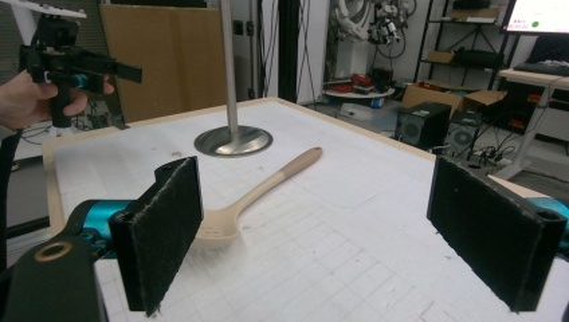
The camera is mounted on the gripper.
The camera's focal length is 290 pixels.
The point at (554, 83) is how far from the camera? Give it in mm. A rough figure will do. Return JSON.
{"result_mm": 1169}
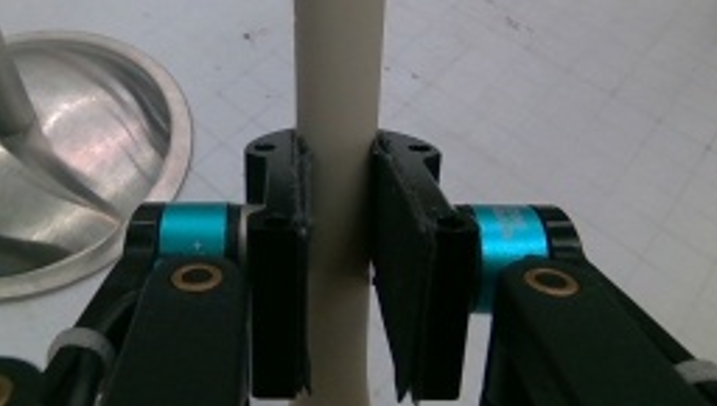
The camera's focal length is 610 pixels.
The point at (205, 317) is how far from the camera? Give it in mm. A rough figure will do. Return JSON.
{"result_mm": 63}
